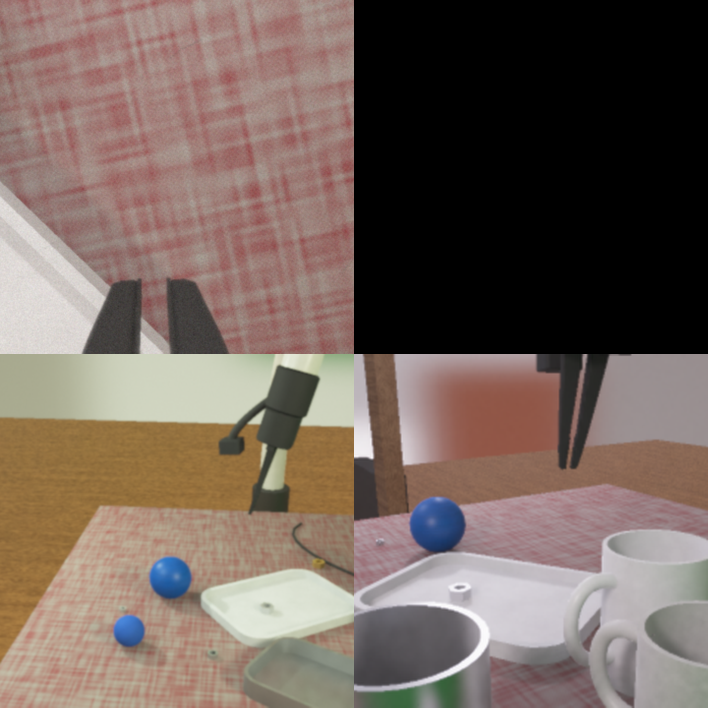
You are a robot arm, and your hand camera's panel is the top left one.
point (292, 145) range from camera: 8.1 in
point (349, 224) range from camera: 8.3 in
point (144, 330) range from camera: 8.0 in
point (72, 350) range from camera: 8.3 in
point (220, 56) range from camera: 7.9 in
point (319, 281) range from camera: 8.4 in
